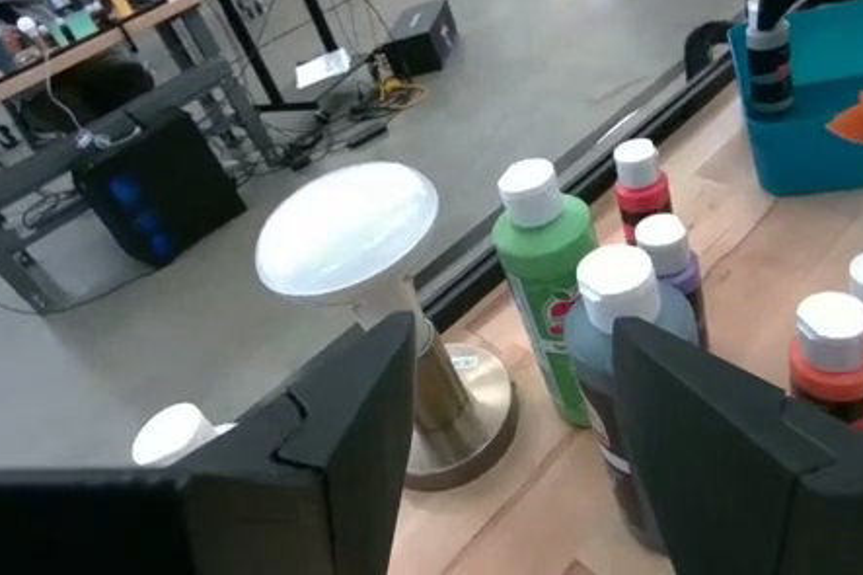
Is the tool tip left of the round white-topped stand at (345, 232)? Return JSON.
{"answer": false}

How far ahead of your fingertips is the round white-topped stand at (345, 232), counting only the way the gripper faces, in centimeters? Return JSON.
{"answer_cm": 18.2}

